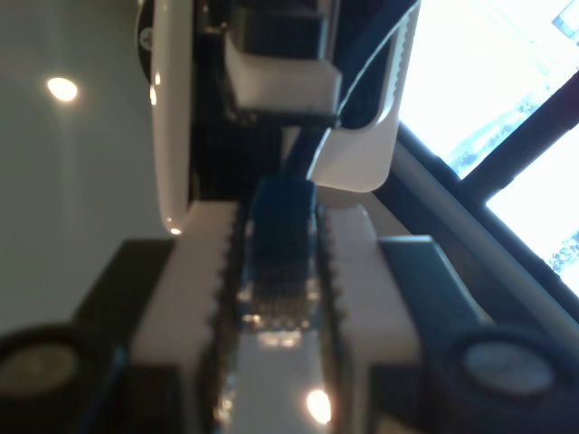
Pick the nearer of the point at (516, 150) and the point at (193, 381).
The point at (193, 381).
What depth would a depth sensor at the camera report for the point at (508, 356), in centimetres?
Approx. 7.1cm.
Give the depth of the point at (566, 382) relative to the camera. Measure in centimetres.
Approx. 6.7cm.
Between the point at (132, 353) and the point at (566, 382), how far is it, in centimetres?
Approx. 5.5cm.
